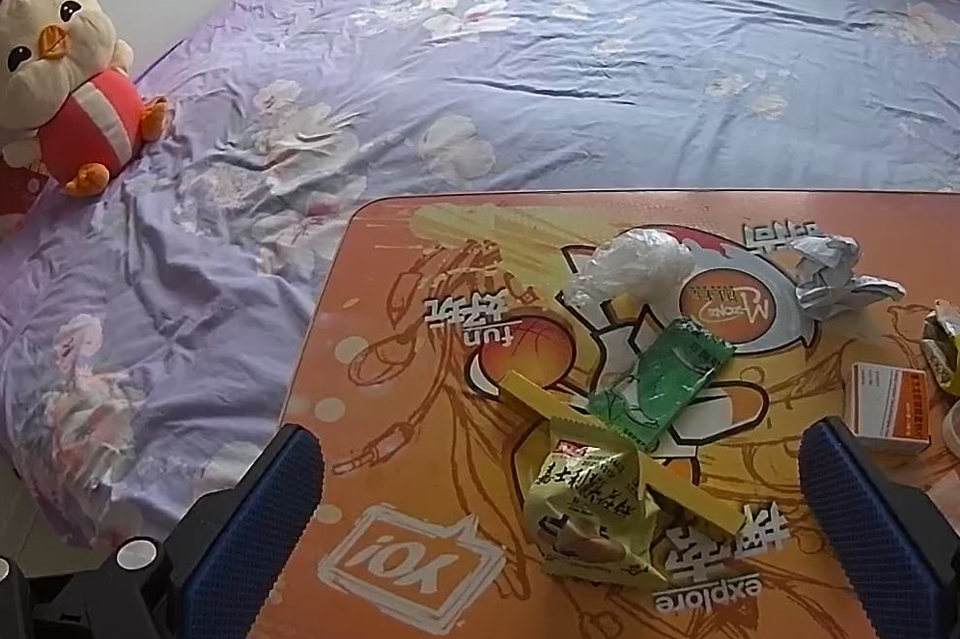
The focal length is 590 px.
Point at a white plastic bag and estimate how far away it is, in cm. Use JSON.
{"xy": [629, 263], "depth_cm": 35.1}
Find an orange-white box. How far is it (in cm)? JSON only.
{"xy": [889, 402], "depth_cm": 29.8}
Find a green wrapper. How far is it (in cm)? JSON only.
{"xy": [663, 388], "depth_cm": 32.9}
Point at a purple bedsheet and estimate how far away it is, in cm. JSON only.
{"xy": [663, 60], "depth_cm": 103.0}
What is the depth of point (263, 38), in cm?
120.1
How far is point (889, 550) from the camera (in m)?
0.075
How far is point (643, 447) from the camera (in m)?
0.307
